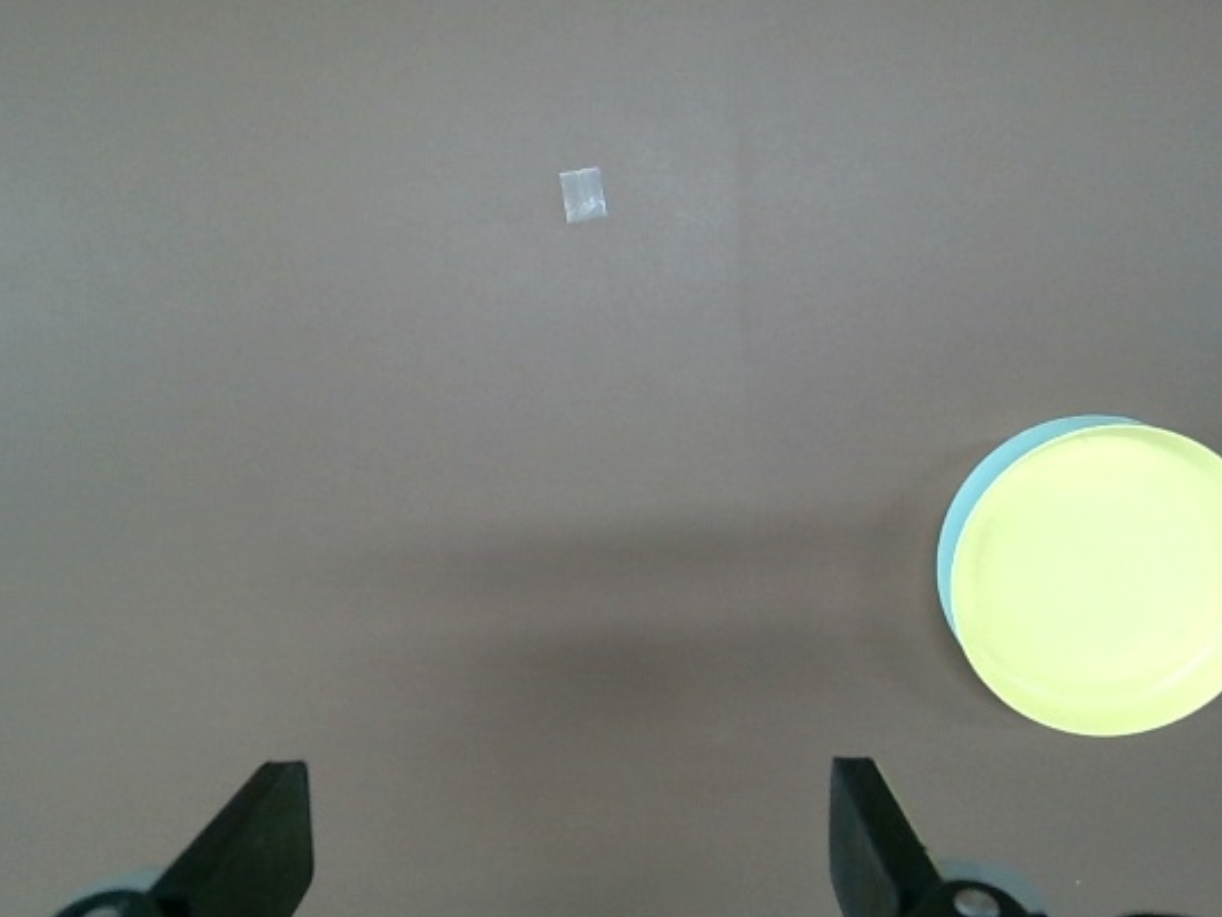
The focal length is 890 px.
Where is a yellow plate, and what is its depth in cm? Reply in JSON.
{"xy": [1116, 556], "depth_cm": 51.6}
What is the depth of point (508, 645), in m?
0.559
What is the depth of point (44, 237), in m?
0.539
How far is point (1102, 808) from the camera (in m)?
0.557
